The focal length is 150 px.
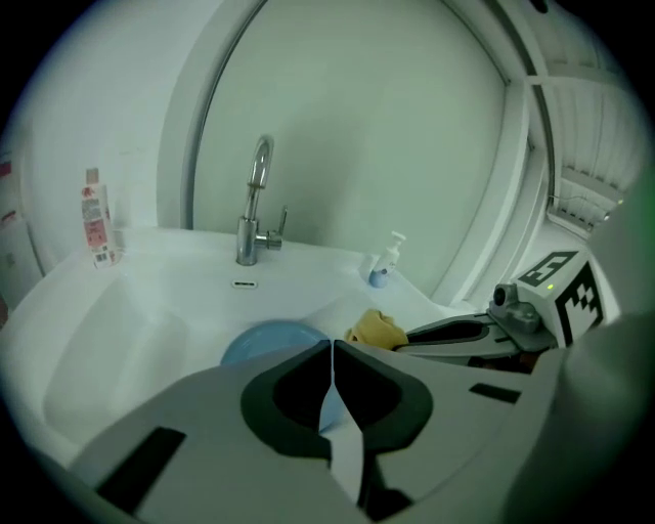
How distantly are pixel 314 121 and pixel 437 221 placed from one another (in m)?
0.81

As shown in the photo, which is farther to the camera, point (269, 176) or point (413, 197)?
point (413, 197)

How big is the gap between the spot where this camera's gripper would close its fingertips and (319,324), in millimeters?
333

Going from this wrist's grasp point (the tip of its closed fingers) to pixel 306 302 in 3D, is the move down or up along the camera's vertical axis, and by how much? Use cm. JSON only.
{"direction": "down", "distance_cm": 4.6}

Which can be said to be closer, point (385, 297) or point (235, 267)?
point (235, 267)

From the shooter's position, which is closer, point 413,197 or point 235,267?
point 235,267

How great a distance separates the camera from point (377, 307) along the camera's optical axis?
0.38 m

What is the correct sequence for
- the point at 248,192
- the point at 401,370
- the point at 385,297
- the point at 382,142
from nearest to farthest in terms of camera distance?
the point at 401,370 → the point at 248,192 → the point at 385,297 → the point at 382,142

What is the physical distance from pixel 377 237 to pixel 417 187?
0.31 m

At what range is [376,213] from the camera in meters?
0.64

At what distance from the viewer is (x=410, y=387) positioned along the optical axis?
47 mm

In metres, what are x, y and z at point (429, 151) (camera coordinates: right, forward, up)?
(0.463, 0.554, 0.523)

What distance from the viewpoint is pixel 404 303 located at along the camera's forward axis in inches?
16.50

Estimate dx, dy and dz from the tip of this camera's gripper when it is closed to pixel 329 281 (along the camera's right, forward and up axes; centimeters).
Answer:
(-1.0, 29.4, 0.6)

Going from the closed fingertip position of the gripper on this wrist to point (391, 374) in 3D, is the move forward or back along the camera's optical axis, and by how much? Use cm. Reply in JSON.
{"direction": "back", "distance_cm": 5.1}

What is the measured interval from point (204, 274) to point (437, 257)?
1.22 metres

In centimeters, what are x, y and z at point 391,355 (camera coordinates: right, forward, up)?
(3.6, 8.0, -5.5)

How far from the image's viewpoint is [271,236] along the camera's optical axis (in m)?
0.34

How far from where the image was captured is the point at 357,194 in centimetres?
57.0

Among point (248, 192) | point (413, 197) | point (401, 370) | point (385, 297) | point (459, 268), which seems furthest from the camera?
point (459, 268)

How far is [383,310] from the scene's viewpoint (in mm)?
375

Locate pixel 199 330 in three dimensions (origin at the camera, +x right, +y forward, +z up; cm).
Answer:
(-30.5, 28.1, -15.5)

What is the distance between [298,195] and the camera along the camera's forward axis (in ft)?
1.67

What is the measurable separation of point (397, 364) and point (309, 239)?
56.8cm

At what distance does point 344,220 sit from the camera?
0.61 meters

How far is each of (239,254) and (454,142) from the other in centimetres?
109.5

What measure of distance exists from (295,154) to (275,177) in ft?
0.33
